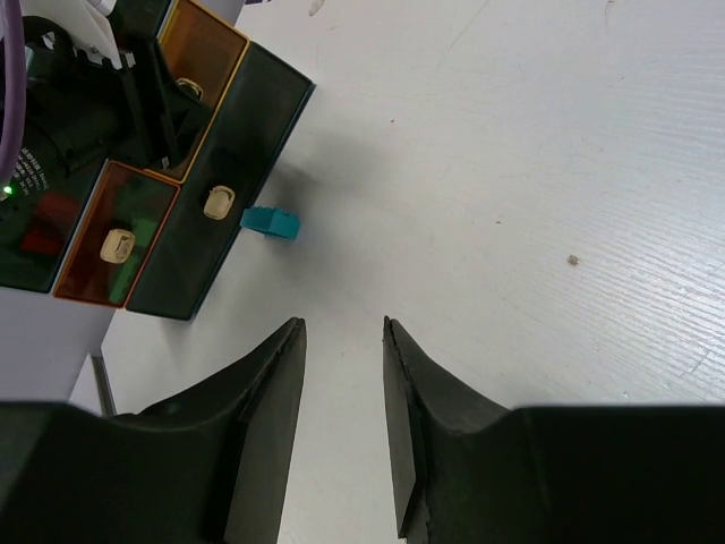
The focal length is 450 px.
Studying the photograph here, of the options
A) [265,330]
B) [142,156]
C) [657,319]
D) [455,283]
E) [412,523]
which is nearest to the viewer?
[412,523]

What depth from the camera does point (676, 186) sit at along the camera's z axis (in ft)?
0.709

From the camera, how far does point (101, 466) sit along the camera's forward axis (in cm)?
4.0

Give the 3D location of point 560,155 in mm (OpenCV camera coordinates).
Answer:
(118, -74, 264)

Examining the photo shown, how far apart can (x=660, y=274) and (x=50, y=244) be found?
50.7cm

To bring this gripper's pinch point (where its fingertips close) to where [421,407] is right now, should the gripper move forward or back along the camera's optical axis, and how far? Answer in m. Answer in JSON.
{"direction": "back", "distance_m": 0.073}

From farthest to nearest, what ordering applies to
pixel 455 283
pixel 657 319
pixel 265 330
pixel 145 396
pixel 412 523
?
1. pixel 145 396
2. pixel 265 330
3. pixel 455 283
4. pixel 657 319
5. pixel 412 523

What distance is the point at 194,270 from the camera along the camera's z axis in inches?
20.95

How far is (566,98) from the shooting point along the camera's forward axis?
27.0 cm

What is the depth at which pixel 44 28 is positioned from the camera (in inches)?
10.96

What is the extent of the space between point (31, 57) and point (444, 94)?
0.933ft

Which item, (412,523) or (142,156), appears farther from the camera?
(142,156)

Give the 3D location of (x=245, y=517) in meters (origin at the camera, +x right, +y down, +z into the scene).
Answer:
(-0.020, 0.041, 0.075)

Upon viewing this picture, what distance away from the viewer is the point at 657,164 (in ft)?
0.737

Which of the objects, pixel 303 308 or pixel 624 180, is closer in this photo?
pixel 624 180

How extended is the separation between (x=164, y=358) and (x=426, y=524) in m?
0.605

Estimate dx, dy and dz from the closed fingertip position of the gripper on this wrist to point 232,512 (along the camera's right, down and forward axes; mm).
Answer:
(-14, 20, -81)

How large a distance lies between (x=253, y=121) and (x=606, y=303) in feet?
1.286

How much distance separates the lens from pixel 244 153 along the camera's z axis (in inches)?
19.26

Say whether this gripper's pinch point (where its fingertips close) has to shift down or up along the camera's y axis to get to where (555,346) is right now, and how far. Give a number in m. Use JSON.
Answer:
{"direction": "down", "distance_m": 0.020}

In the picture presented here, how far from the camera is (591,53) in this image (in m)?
0.266

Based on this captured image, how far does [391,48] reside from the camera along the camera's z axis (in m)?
0.411

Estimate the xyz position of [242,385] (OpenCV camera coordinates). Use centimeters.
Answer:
(-2.4, 2.1, 8.8)

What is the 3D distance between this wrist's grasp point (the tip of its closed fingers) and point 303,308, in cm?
26.4

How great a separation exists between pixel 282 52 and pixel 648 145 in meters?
0.483

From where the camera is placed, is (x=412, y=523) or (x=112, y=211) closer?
(x=412, y=523)

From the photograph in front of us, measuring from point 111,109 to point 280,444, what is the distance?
0.301m
